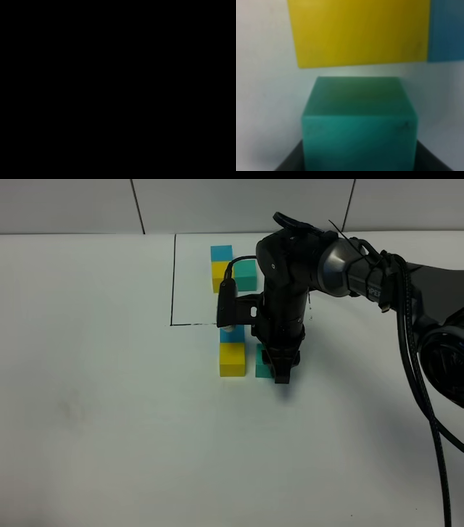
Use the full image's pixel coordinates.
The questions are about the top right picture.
Relative to the camera, the teal-green cube seen at (360, 128) sits at a depth of 0.092 m.
The point at (375, 73) lies at roughly 0.121 m from the camera.
Relative to the camera, the point at (273, 32) sits at a depth of 0.113 m.
The camera is separated from the point at (413, 74) by 0.123 m.
Between the point at (270, 76) and the point at (320, 126), the one that comes first in depth is the point at (320, 126).
The point at (322, 84) sits 0.114 m from the camera.
The point at (240, 28) sits 0.112 m from the camera.
